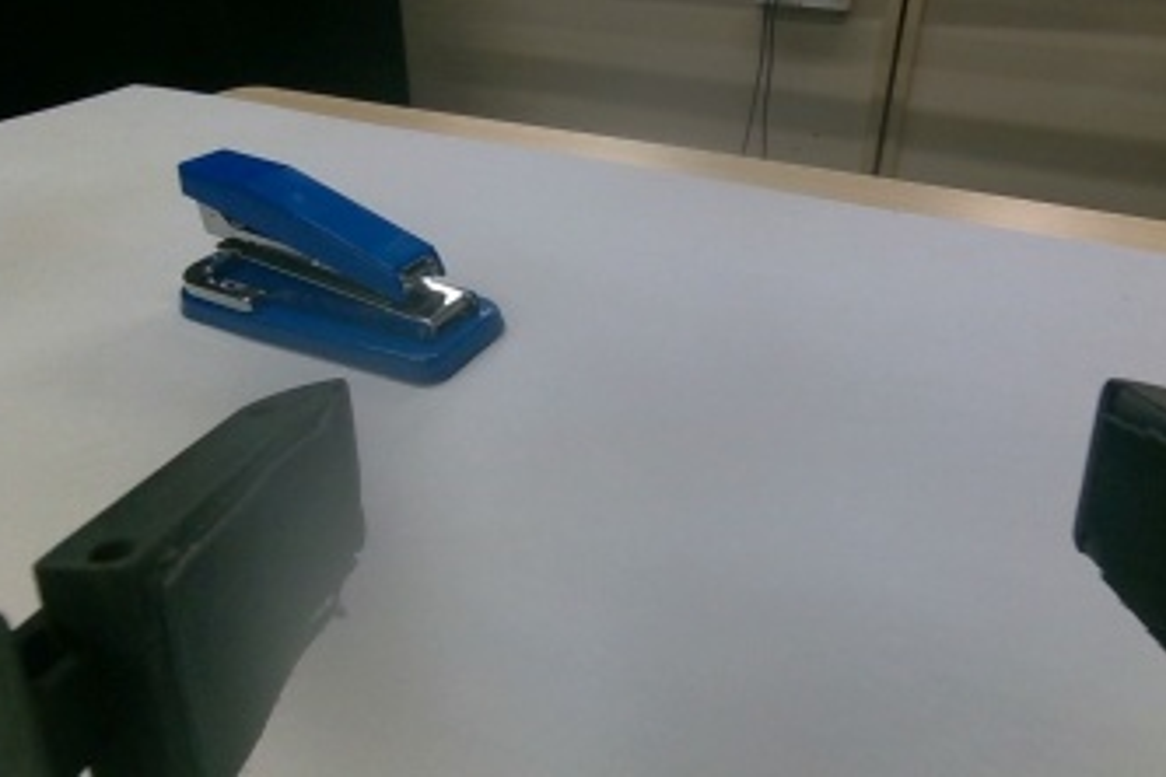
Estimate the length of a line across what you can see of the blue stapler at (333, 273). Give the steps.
Physical size: about 5.6 cm
Edges: (311, 350), (353, 205)
Size in the image = sqrt((353 - 311)^2 + (350 - 205)^2) = 151 px
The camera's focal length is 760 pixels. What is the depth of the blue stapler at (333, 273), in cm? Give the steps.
Depth = focal length * physical size / size in the image = 760 * 5.6 / 151 = 28.2 cm
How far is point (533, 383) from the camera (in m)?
0.27
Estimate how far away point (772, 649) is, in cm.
18.1
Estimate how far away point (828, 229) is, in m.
0.38
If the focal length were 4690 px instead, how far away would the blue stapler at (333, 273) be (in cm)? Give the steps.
Depth = focal length * physical size / size in the image = 4690 * 5.6 / 151 = 173.9 cm
